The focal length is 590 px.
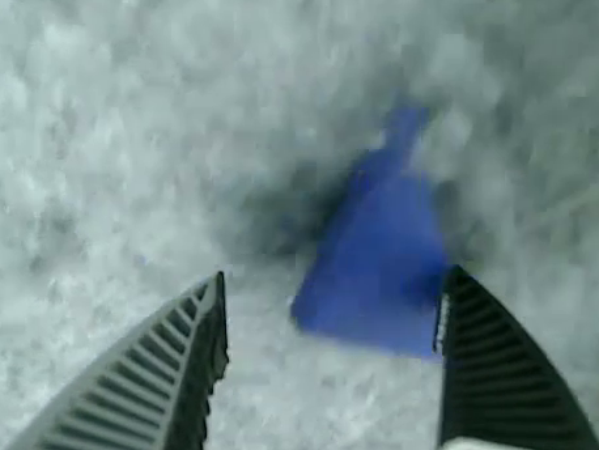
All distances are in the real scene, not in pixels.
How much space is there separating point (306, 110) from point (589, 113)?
0.053 metres

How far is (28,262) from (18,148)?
1.00 inches

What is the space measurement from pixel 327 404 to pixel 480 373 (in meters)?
0.058

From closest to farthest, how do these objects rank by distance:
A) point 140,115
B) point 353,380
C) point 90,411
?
point 90,411
point 140,115
point 353,380

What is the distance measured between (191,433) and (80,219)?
0.163ft

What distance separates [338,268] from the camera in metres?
0.122

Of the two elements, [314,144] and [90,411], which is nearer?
[90,411]

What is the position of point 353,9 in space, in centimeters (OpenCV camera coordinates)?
(0.9, -3.7, 10.0)

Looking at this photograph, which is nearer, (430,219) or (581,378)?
(430,219)

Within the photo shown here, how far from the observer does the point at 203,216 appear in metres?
0.120

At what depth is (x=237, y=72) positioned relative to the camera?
0.345 ft

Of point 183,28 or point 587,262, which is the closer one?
point 183,28

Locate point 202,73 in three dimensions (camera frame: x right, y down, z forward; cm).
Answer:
(-1.7, -2.7, 10.5)

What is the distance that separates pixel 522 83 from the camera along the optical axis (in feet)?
0.356

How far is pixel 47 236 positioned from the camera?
120 mm

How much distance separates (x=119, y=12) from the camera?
99 mm

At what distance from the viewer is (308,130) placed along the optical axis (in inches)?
4.38

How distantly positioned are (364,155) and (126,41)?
4.8 centimetres

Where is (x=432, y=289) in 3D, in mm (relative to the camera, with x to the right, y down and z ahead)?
(28, 14, 124)

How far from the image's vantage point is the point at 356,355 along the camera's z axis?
0.455 ft

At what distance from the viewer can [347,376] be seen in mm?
141

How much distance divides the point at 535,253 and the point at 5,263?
111 millimetres

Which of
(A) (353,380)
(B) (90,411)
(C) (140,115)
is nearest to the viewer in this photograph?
(B) (90,411)
